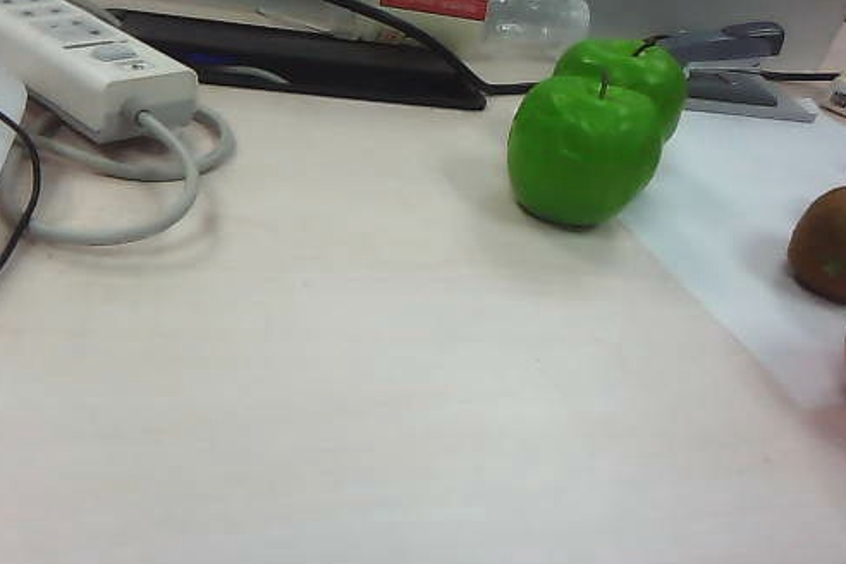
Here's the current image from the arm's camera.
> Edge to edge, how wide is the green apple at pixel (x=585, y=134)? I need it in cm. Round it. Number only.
8
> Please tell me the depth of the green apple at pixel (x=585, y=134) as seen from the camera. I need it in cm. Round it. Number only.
39
